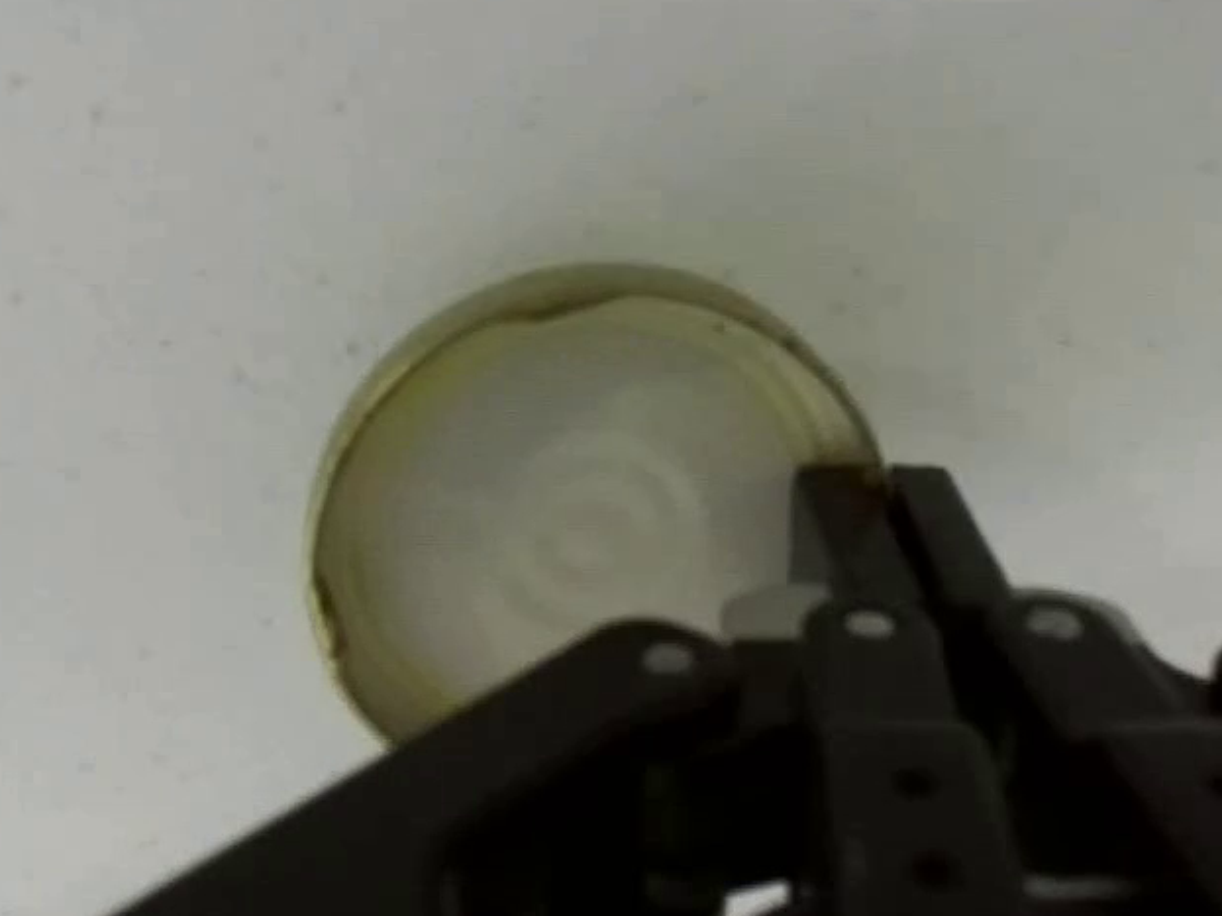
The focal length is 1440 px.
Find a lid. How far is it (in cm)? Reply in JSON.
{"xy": [532, 495], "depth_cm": 16.1}
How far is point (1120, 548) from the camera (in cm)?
20.4
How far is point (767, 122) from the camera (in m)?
0.17
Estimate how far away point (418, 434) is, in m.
0.16
